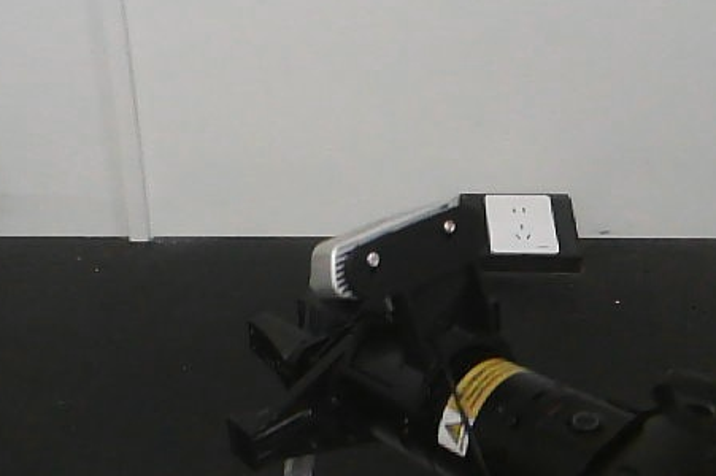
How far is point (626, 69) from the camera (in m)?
0.983
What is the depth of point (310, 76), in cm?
98.7
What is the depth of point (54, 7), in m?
0.960
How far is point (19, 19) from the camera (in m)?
0.967
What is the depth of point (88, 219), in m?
1.075
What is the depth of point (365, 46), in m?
0.967
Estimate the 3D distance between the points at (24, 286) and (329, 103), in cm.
44.8
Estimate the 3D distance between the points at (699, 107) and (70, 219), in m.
0.848
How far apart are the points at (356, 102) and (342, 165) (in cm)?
9.0
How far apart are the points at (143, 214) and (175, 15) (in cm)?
27.5
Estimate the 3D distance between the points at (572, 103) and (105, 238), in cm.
64.7
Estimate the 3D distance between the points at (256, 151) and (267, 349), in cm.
62.7
